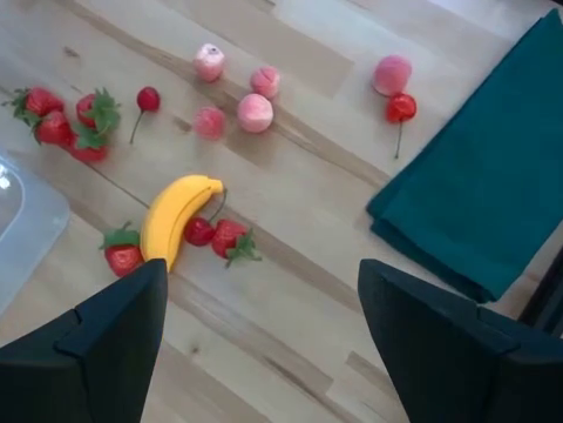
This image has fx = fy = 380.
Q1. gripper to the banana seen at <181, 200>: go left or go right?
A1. Left.

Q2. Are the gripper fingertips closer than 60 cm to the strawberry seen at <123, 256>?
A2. Yes.

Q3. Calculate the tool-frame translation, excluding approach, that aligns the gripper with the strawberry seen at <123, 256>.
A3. Left by 10.9 cm, then down by 9.5 cm.

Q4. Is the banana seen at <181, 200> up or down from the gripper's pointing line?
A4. Down.

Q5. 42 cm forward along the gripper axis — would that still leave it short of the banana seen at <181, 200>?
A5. No.

